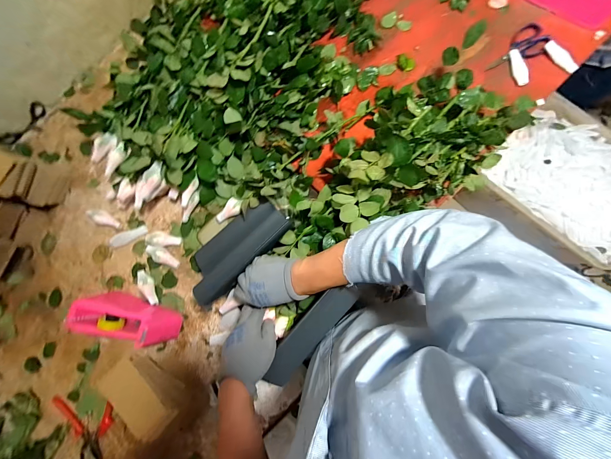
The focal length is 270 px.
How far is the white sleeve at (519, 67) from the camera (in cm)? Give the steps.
Edge pixels: (514, 48), (523, 86)
Physical size ≈ 9.1 cm
Size in the image = √((523 - 514)² + (86 - 48)²) = 39 px
Distance from the camera = focal length × physical size / size in the image = 270 × 9.1 / 39 = 63.0 cm
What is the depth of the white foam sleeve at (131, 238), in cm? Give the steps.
Edge pixels: (108, 244), (148, 230)
Physical size ≈ 10.3 cm
Size in the image = √((148 - 108)² + (244 - 230)²) = 42 px
Distance from the camera = focal length × physical size / size in the image = 270 × 10.3 / 42 = 66.2 cm
